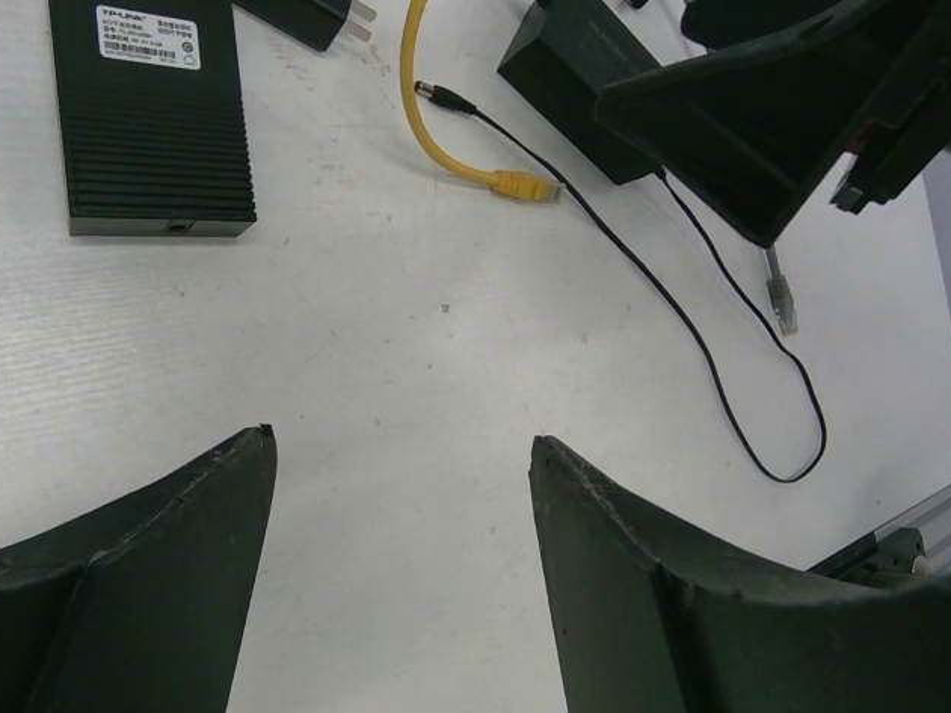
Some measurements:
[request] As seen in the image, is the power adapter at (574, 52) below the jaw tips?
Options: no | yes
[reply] no
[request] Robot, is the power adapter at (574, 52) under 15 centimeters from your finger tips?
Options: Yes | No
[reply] No
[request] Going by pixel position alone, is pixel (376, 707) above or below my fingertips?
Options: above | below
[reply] below
